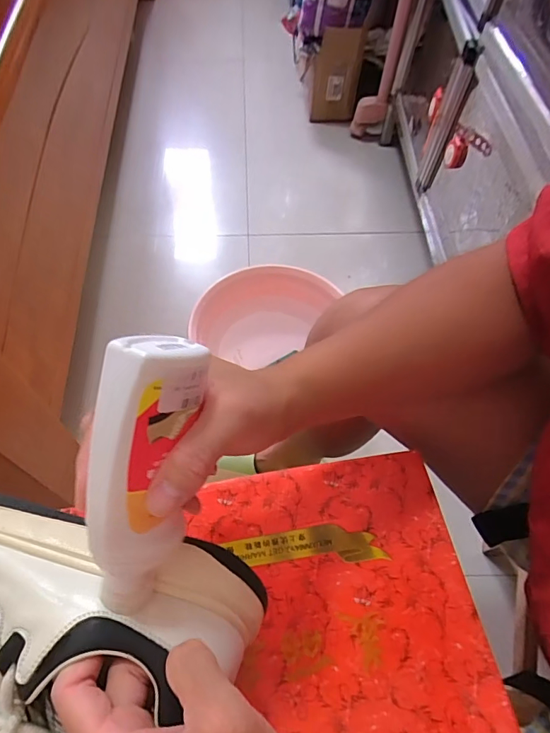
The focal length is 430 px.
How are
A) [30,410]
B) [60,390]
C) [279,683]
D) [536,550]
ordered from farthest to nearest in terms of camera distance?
1. [60,390]
2. [30,410]
3. [536,550]
4. [279,683]

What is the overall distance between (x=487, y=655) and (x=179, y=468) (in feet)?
0.841

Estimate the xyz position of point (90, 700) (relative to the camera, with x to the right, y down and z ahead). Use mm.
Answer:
(-82, 148, 166)

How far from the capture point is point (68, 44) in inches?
47.80

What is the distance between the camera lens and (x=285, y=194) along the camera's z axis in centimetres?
147.8

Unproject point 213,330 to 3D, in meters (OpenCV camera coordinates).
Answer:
(-0.134, -0.064, 0.899)

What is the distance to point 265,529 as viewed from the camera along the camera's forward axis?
31.3 centimetres

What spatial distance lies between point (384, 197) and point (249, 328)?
61.4 centimetres

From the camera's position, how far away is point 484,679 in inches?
10.65

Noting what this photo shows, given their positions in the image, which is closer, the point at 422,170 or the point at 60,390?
the point at 60,390

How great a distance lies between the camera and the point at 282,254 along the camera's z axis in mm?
1209

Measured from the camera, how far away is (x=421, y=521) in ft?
1.066

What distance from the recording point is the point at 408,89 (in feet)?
4.190

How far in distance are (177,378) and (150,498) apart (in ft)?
0.170

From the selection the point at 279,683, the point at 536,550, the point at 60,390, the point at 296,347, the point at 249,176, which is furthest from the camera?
the point at 249,176

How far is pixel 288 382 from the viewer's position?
0.242 meters

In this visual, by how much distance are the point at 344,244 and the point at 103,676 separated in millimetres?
1125

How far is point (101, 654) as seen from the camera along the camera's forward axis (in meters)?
0.181

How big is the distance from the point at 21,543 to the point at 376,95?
1.389m

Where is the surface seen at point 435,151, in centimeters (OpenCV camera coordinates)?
(31.3, -41.6, 97.4)

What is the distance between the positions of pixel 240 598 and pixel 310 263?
1.067 m

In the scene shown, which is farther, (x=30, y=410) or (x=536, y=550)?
(x=30, y=410)

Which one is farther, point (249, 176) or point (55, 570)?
point (249, 176)
